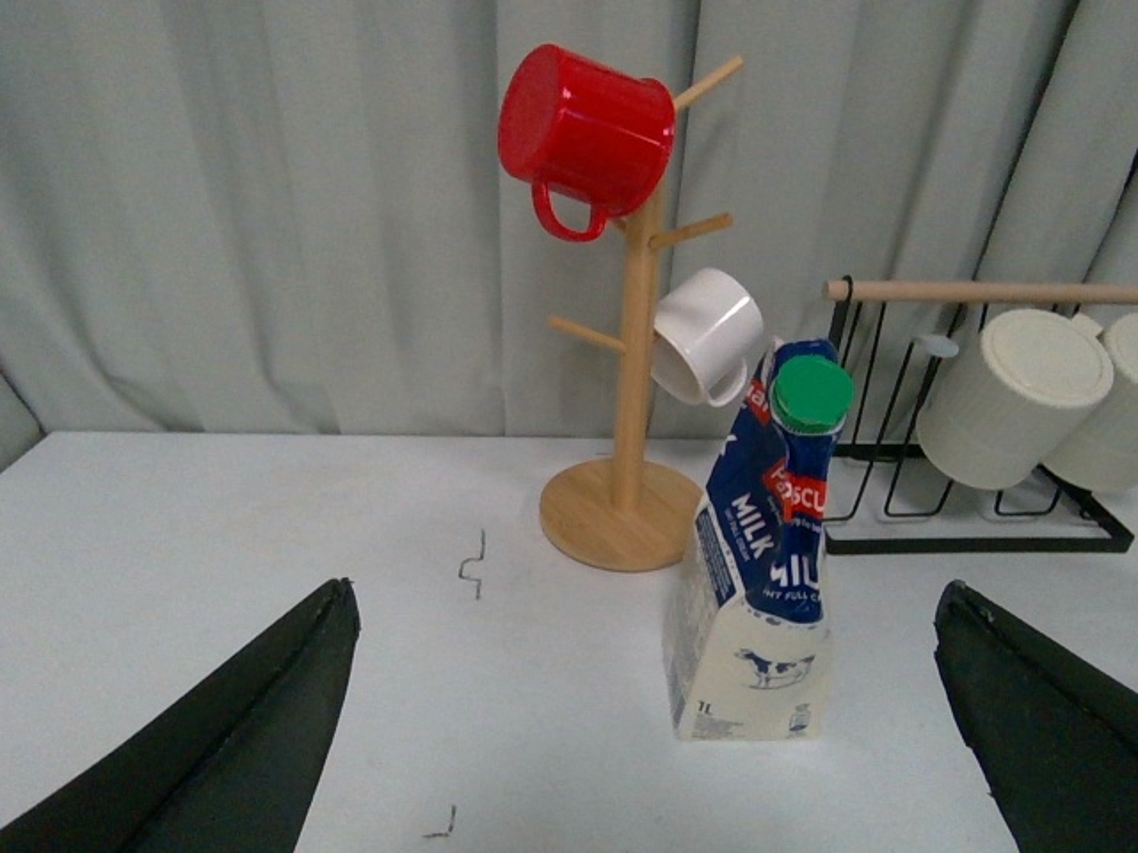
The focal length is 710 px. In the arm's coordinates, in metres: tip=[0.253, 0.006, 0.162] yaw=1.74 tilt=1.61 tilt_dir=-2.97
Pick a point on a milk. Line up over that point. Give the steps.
Milk: at (765, 569)
Going straight down, the gripper lands: below the picture
Gap right in the picture ≈ 0.081 m
Gap up in the picture ≈ 0.167 m
Picture right, in the arm's axes = (cos(yaw), sin(yaw)) = (cos(1.74), sin(1.74)) = (-0.168, 0.986)
Picture up, in the arm's axes = (-sin(yaw), cos(yaw)) = (-0.986, -0.168)
Move = gap right * picture right + gap up * picture up = 0.081 * (-0.168, 0.986) + 0.167 * (-0.986, -0.168) = (-0.178, 0.052) m
Target = tip + move = (0.253, 0.006) + (-0.178, 0.052) = (0.075, 0.058) m
Distance to move = sqrt((-0.178)^2 + 0.052^2) = 0.185 m
Lined up already (within 0.02 m)? 0.185 >= 0.02, so no
